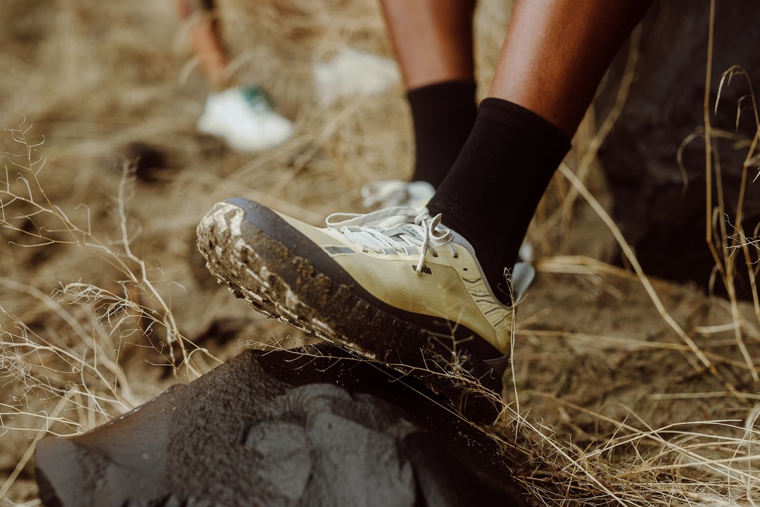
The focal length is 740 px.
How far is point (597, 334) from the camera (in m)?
0.888
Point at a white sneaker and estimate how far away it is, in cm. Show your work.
Position in the image: (244, 120)
Opposite edges: (205, 108), (292, 133)
Span in pixels = √((292 − 205)² + (133 − 108)²) = 91 px
Physical span ≈ 17.5 cm
Distance = focal length × physical span ÷ span in pixels = 740 × 17.5 ÷ 91 = 142.3 cm
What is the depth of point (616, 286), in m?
0.963
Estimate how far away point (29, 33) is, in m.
2.000
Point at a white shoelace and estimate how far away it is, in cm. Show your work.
Position in the image: (393, 230)
Opposite edges: (326, 222), (452, 236)
Span in pixels = √((452 − 326)² + (236 − 222)²) = 127 px
Physical span ≈ 11.1 cm
Distance = focal length × physical span ÷ span in pixels = 740 × 11.1 ÷ 127 = 64.7 cm
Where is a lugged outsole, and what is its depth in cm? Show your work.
Position in the image: (332, 310)
Opposite edges: (198, 230), (499, 410)
Span in pixels = √((499 − 198)² + (410 − 230)²) = 351 px
Physical span ≈ 26.7 cm
Distance = focal length × physical span ÷ span in pixels = 740 × 26.7 ÷ 351 = 56.3 cm
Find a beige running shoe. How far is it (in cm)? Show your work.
Position in the image: (371, 292)
Opposite edges: (205, 219), (507, 349)
Span in pixels = √((507 − 205)² + (349 − 219)²) = 329 px
Physical span ≈ 26.5 cm
Distance = focal length × physical span ÷ span in pixels = 740 × 26.5 ÷ 329 = 59.6 cm
